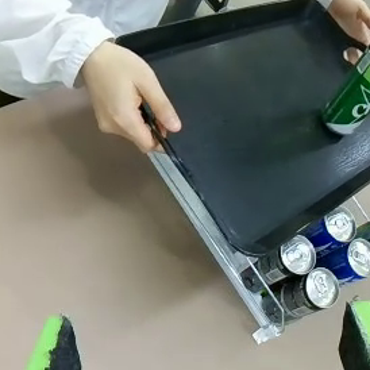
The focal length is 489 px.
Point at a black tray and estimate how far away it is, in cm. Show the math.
Pixel: (255, 124)
Edges: (207, 17), (335, 205)
Apparent span = sqrt((335 - 207)^2 + (205 - 17)^2) = 227 px
Physical span ≈ 29.2 cm
Distance from the camera = focal length * physical span / apparent span = 489 * 29.2 / 227 = 62.9 cm
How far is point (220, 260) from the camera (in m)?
0.685
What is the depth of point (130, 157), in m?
0.709
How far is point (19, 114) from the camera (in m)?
0.676
